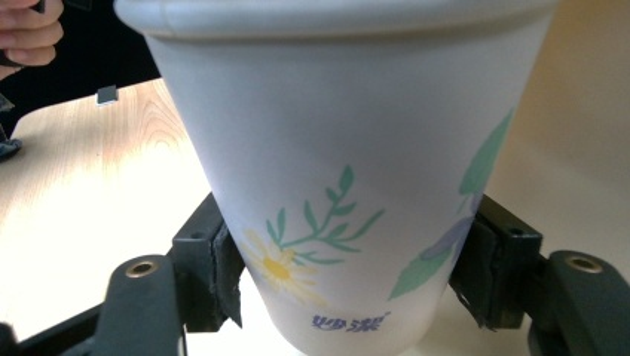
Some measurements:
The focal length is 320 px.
how far is it pixel (152, 241) to pixel (115, 245)
Give it in cm. A rough figure will do. Tell me briefly. They're about 2 centimetres apart.
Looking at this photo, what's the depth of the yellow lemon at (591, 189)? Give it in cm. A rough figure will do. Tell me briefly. I don't see a yellow lemon.
Locate the lowest paper cup and estimate the distance from the camera (cm). (349, 184), 5 centimetres
For the log: distance between pixel (281, 287) and pixel (523, 163)? Give it in cm. A rough figure will do. Tell me briefly. Estimated: 21 centimetres.
